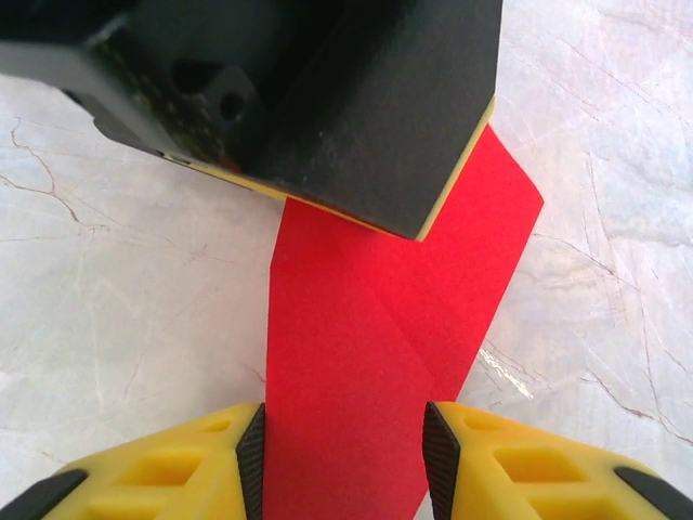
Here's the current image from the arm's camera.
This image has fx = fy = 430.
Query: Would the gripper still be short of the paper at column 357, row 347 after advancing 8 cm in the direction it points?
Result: nope
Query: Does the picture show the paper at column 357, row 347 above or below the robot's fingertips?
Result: above
